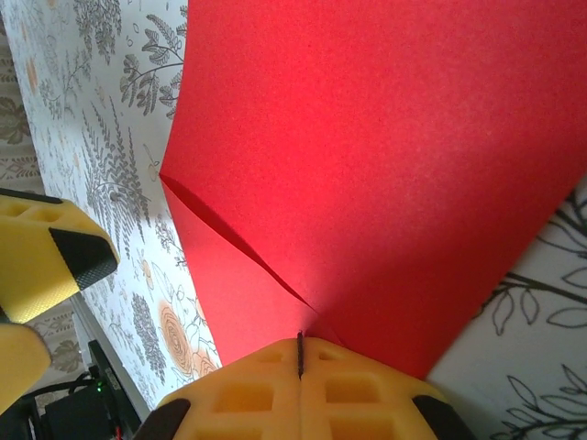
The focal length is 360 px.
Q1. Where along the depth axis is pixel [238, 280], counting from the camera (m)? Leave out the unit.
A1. 0.115

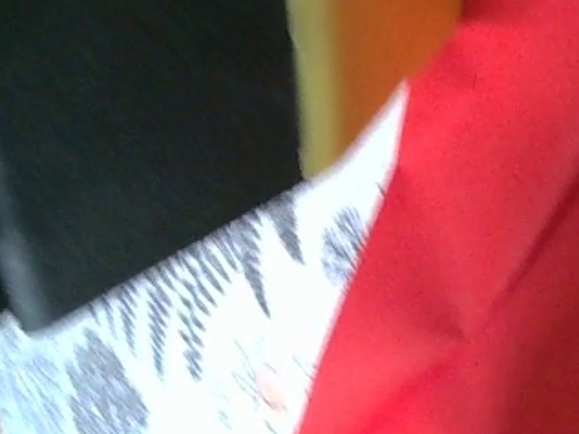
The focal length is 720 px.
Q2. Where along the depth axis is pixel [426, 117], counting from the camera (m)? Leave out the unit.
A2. 0.107

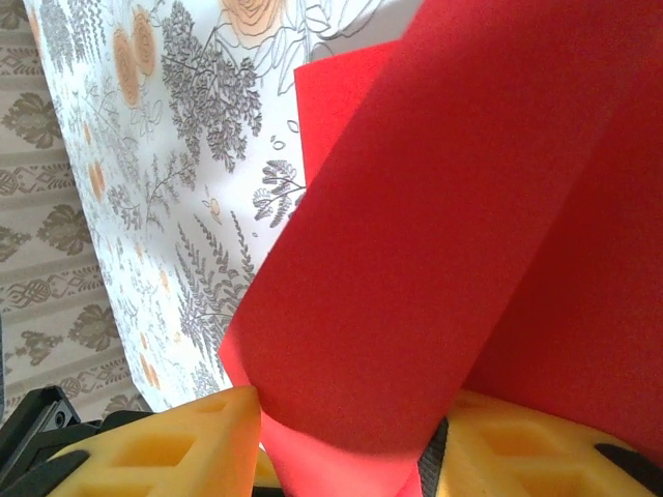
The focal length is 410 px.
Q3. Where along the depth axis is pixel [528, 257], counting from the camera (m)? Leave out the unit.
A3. 0.059

